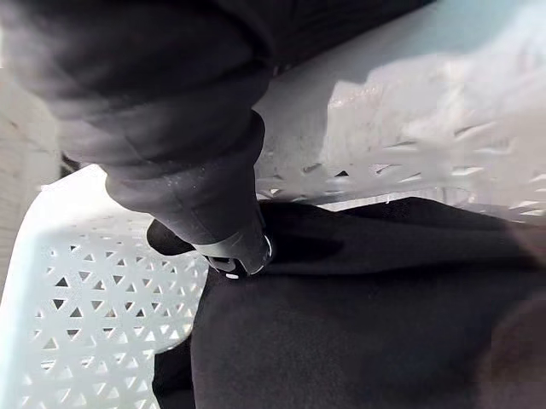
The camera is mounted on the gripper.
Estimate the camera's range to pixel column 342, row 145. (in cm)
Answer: 7.0
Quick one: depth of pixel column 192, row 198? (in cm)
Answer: 6.2
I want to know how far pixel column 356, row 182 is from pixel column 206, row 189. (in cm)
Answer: 4.7
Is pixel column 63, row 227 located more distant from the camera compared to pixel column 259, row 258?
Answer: Yes.
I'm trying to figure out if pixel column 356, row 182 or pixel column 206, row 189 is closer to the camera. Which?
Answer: pixel column 206, row 189
